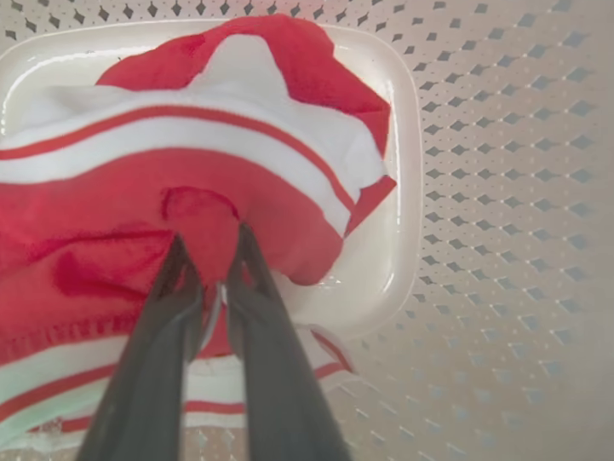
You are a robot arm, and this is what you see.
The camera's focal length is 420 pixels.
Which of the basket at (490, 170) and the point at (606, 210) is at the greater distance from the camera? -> the basket at (490, 170)
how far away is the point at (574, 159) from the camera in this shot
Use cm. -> 18.4 centimetres
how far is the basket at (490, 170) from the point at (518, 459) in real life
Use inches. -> 4.9 inches
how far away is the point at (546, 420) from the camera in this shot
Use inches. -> 7.2 inches
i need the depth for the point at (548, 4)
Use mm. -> 171 millimetres
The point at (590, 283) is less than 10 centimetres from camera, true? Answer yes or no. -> no
